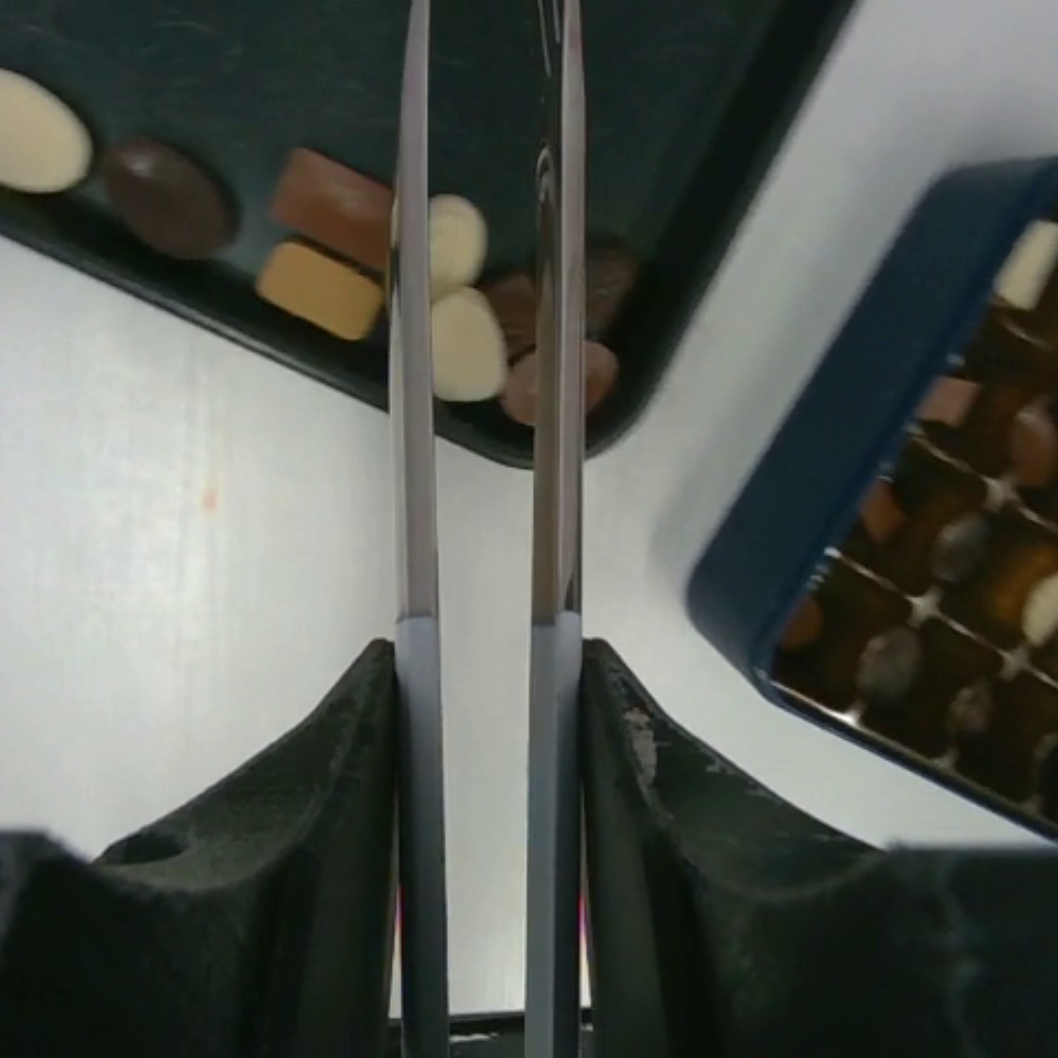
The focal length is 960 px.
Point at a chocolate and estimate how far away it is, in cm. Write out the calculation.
Location: (168, 197)
Endpoints: (133, 232), (200, 165)
Span in the image = sqrt((200 - 133)^2 + (232 - 165)^2) = 95 px
True span: about 2.5 cm
Distance from the camera = focal length * true span / span in the image = 960 * 2.5 / 95 = 25.3 cm
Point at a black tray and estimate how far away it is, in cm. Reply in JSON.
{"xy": [245, 78], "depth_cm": 26.3}
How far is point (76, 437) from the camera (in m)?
0.285
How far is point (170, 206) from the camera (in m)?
0.255
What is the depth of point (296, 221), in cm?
26.2
